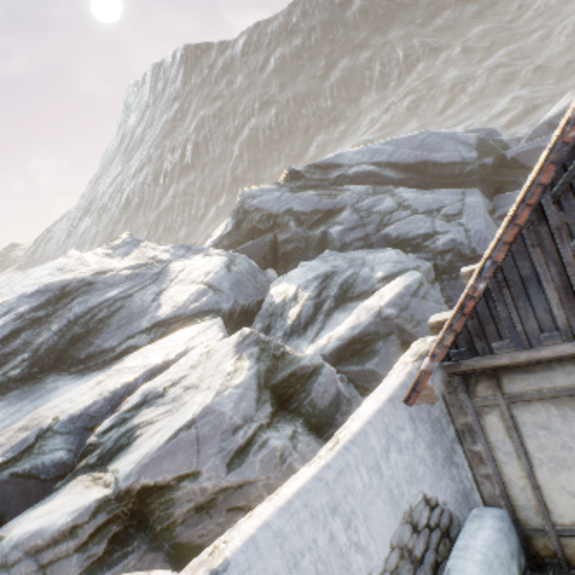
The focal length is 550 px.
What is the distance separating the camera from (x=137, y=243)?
23908 millimetres

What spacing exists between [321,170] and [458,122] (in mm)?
41752

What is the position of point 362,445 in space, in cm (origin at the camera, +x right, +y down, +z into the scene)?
(80, 177, 655)

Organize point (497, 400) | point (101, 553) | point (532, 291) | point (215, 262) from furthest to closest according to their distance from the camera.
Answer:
1. point (215, 262)
2. point (101, 553)
3. point (497, 400)
4. point (532, 291)

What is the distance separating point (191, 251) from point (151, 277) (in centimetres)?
223

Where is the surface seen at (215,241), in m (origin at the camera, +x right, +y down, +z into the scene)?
(-3.92, -2.46, 28.83)

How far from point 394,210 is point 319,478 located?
18872 millimetres

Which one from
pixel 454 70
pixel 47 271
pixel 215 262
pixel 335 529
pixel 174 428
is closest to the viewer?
pixel 335 529

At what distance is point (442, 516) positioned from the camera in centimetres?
749

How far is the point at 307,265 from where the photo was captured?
20726 millimetres

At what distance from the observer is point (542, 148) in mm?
25360

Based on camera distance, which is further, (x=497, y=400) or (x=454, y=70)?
(x=454, y=70)

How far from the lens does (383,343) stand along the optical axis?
15.5 metres

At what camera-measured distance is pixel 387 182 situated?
26.1 m

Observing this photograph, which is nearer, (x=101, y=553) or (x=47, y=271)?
(x=101, y=553)

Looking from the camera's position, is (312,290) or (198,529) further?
(312,290)

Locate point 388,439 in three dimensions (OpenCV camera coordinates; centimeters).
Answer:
(116, 179, 697)

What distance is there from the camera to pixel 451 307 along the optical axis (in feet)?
68.9

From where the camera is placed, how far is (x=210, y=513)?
904cm

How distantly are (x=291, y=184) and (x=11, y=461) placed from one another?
19.3 m

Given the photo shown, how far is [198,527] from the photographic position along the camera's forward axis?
9.05 meters

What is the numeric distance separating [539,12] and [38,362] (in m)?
89.3

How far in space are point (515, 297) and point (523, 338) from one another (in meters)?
0.50
